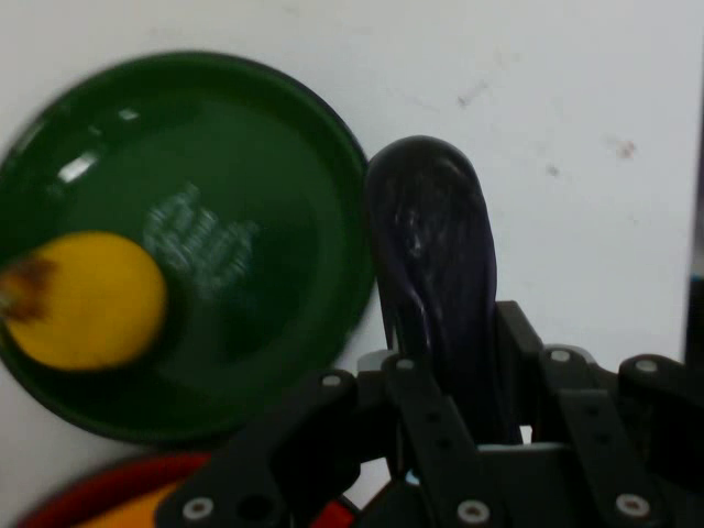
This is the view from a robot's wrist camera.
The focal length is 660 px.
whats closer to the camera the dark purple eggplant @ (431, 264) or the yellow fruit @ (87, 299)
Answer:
dark purple eggplant
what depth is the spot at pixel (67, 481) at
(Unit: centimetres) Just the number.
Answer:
34.7
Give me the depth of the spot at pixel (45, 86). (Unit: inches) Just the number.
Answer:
15.5
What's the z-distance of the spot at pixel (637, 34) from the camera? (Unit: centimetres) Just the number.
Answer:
41.0
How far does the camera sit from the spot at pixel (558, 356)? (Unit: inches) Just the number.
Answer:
6.0
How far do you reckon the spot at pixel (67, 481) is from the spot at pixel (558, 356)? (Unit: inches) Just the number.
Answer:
11.4
